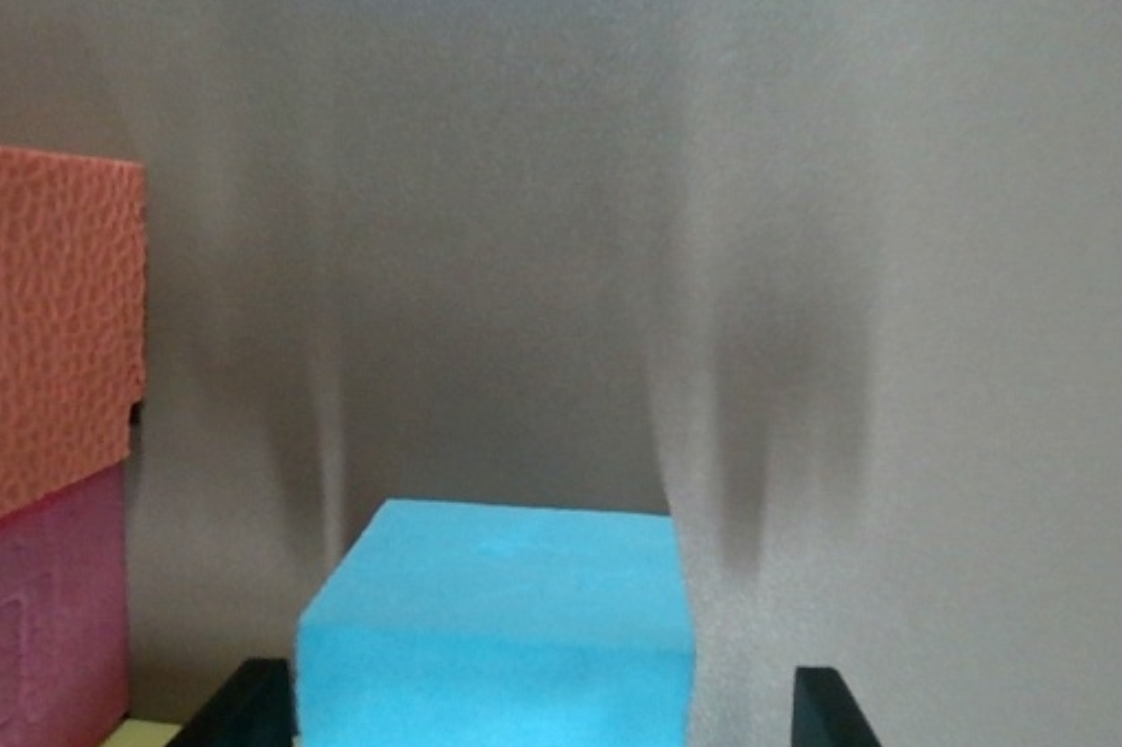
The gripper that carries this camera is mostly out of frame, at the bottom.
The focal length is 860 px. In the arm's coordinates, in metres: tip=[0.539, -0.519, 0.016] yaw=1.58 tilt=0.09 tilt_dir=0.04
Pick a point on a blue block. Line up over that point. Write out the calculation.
Blue block: at (497, 697)
Where the gripper would land: (544, 711)
Error right in the image ~ -0.005 m
Error up in the image ~ 0.023 m
Image right, in the arm's axes = (cos(yaw), sin(yaw)) = (cos(1.58), sin(1.58)) = (-0.009, 1.000)
Image up, in the arm's axes = (-sin(yaw), cos(yaw)) = (-1.000, -0.009)
Move = error right * image right + error up * image up = -0.005 * (-0.009, 1.000) + 0.023 * (-1.000, -0.009) = (-0.023, -0.005) m
Target = tip + move = (0.539, -0.519) + (-0.023, -0.005) = (0.516, -0.524) m
Distance to move = sqrt((-0.023)**2 + (-0.005)**2) = 0.024 m
Lined up to begin with (within 0.02 m)? 0.024 >= 0.02, so no
